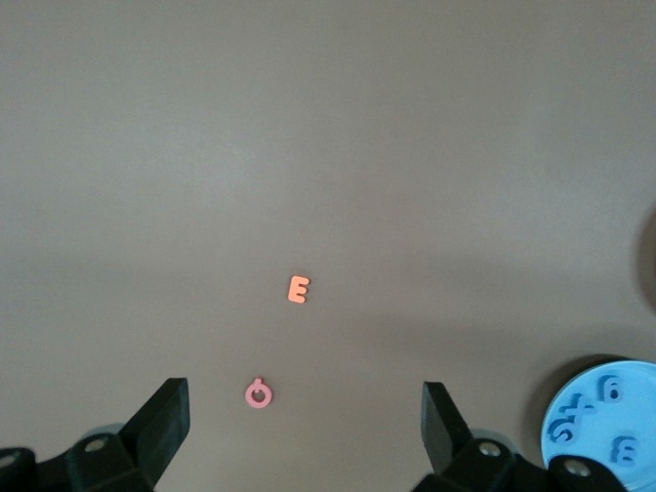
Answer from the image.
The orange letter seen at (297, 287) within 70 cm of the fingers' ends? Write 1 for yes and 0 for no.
1
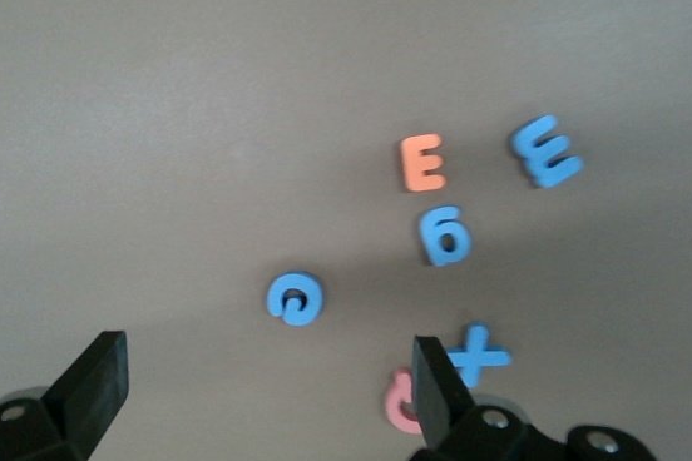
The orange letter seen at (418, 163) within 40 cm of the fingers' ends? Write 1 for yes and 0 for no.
1
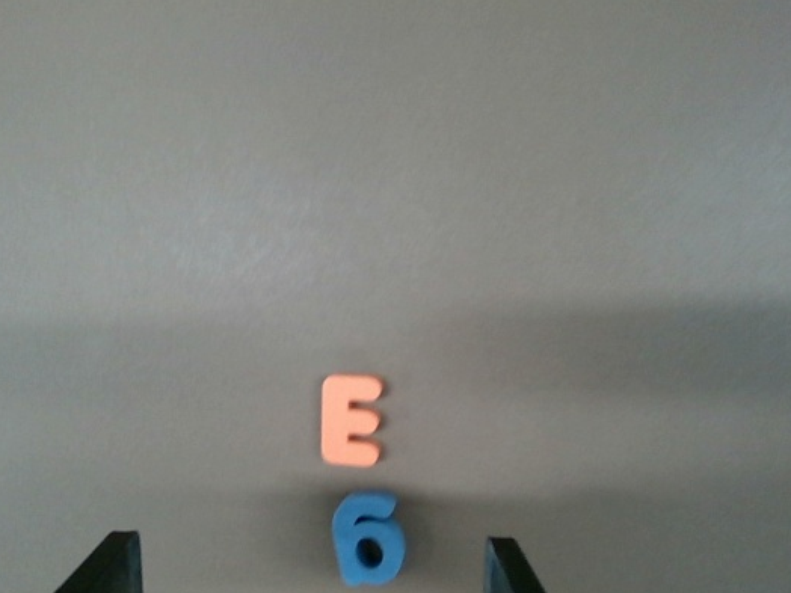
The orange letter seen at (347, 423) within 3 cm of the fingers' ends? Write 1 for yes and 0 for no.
0
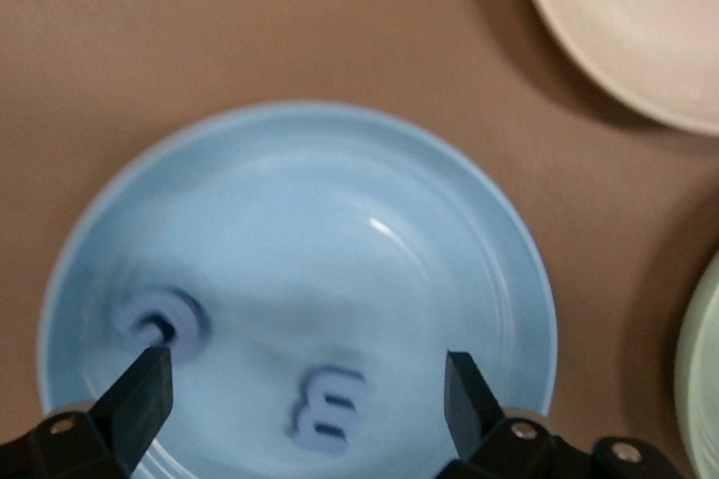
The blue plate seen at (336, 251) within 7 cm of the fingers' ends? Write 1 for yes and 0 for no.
1
